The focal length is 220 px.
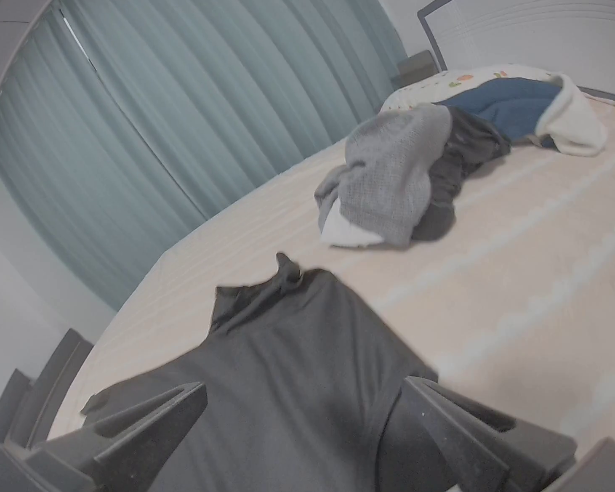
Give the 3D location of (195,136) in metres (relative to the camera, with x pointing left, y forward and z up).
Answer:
(0.696, 1.223, 0.709)

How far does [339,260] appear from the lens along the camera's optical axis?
0.265 metres

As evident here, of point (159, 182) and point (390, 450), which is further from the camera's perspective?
point (159, 182)

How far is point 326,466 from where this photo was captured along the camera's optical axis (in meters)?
0.094

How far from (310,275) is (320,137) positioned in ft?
4.267

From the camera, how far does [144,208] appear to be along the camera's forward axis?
4.639ft

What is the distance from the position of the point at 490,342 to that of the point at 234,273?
38.5cm

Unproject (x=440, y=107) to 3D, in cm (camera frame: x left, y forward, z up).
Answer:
(-16.3, 22.5, 17.4)

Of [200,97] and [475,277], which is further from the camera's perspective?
[200,97]

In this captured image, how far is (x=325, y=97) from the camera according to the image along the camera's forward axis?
121.4 cm

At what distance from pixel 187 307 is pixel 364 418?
1.290 ft

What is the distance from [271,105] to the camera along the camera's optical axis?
1.202m

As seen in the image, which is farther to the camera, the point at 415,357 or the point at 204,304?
the point at 204,304

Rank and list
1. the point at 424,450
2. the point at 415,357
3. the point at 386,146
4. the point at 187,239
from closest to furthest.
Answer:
the point at 424,450
the point at 415,357
the point at 386,146
the point at 187,239

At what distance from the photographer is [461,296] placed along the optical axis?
0.150m

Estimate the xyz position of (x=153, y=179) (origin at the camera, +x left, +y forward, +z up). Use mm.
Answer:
(1072, 1322, 496)

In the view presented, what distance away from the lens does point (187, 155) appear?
4.178 feet

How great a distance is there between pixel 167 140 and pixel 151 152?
0.501 ft

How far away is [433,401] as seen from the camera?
59 mm

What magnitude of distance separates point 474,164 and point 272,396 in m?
0.364

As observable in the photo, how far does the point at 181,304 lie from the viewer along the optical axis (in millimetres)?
419

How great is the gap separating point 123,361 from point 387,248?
59.1 cm

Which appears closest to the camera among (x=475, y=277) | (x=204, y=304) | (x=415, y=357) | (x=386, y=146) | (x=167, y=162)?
(x=415, y=357)
